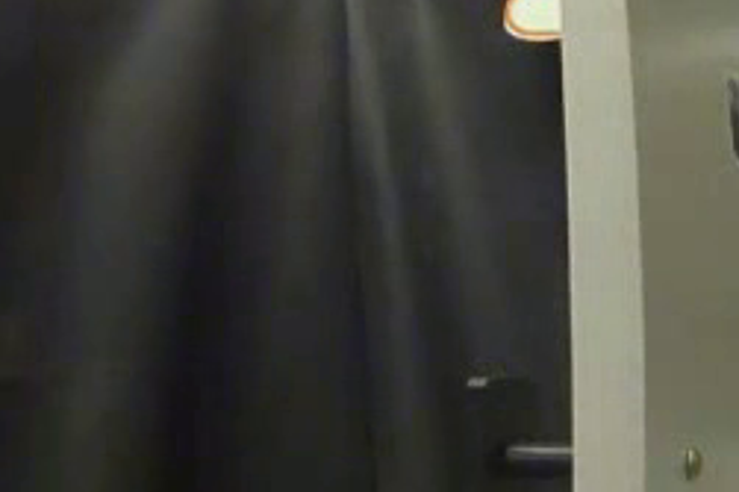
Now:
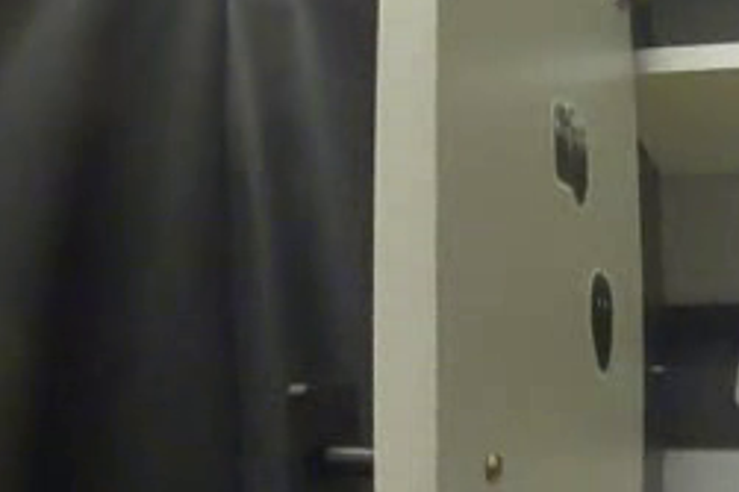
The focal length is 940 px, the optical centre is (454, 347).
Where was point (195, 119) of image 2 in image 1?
[318, 113]
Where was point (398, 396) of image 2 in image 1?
[600, 387]
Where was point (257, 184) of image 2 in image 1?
[385, 177]
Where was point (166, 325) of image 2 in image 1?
[296, 322]
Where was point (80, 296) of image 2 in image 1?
[208, 293]
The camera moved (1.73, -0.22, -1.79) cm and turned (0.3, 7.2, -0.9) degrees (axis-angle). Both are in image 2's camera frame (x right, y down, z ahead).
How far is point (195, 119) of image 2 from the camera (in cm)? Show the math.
Same point in image 1: (318, 113)
Lens distortion: too large to triangulate
Depth by eye ≈ 88.8 cm
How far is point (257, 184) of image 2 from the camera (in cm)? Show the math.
Same point in image 1: (385, 177)
Lens distortion: too large to triangulate
Depth by eye ≈ 86.2 cm
